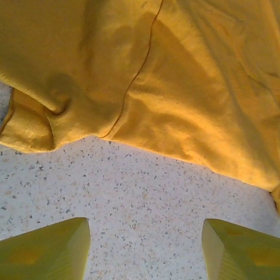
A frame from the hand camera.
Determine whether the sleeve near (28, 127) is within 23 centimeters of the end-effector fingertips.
yes
